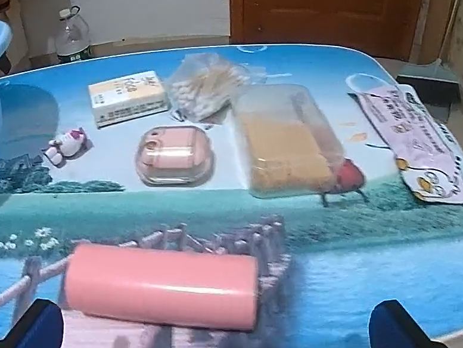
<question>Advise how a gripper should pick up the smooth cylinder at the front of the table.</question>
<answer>grip across its sides, gently</answer>
<question>What's the distance from my viewpoint to the small table seen at (364, 262) in cm? Format: JSON</question>
<answer>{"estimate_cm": 19.0}</answer>
<question>is the pink roll seen at (162, 286) over 7 centimetres wide
Format: JSON</question>
<answer>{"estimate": false}</answer>
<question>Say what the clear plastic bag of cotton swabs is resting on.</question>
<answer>the table with the printed scene</answer>
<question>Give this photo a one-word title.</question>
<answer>Tabletop</answer>
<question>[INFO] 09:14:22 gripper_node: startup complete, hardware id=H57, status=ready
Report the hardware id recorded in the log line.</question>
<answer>The hardware id in the log line is H57.</answer>
<question>Work out whether the printed packet seen at (418, 140) or the pink roll seen at (162, 286) is the more distant one. Format: JSON</question>
<answer>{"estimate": "printed packet"}</answer>
